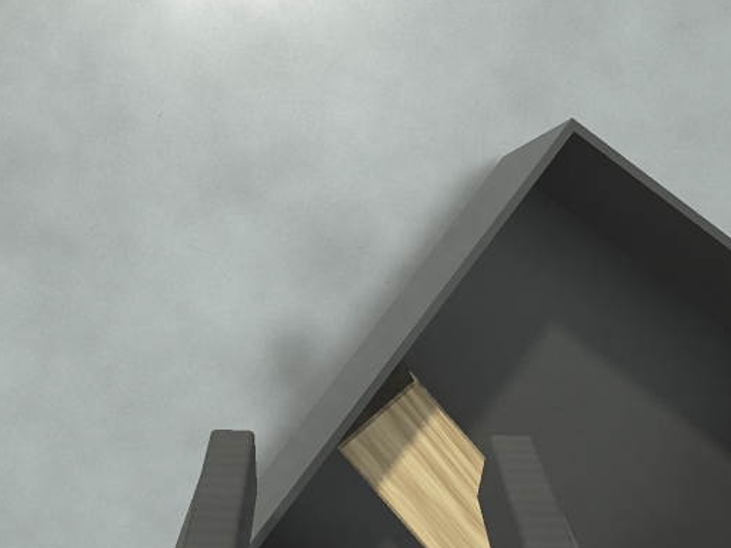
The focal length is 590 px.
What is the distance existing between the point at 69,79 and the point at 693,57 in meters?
0.21

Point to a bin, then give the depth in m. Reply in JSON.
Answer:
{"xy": [577, 367], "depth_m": 0.206}

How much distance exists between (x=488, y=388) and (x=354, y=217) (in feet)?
0.24

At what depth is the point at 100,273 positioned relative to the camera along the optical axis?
199mm

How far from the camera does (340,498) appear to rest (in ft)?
0.67

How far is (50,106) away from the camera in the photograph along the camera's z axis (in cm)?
19.5

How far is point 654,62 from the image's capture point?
206mm

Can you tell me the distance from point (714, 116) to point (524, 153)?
85 mm

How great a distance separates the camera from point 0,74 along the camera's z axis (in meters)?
0.19

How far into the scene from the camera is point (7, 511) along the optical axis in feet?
0.66

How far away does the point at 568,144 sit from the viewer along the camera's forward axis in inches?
6.09

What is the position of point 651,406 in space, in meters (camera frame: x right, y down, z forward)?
(0.097, 0.045, 0.207)

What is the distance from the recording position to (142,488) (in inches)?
7.96

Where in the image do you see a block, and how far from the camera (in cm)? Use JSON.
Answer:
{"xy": [424, 474], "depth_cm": 17.6}

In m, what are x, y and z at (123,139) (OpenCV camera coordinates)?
(-0.083, -0.046, 0.197)
